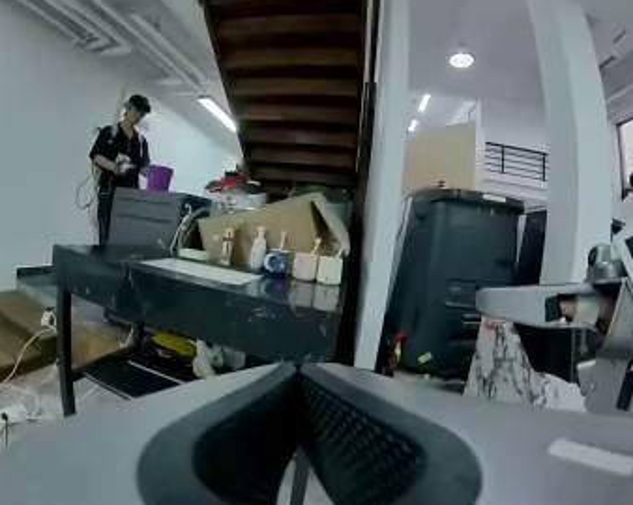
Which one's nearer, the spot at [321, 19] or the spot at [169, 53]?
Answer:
The spot at [321, 19].
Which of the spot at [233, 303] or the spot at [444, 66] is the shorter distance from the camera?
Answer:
The spot at [233, 303].
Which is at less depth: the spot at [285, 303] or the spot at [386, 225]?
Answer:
The spot at [285, 303].
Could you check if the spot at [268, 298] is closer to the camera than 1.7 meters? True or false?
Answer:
True.
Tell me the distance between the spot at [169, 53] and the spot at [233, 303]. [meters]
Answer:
2.8 meters.
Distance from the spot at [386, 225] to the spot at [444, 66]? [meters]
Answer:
2.6 meters.
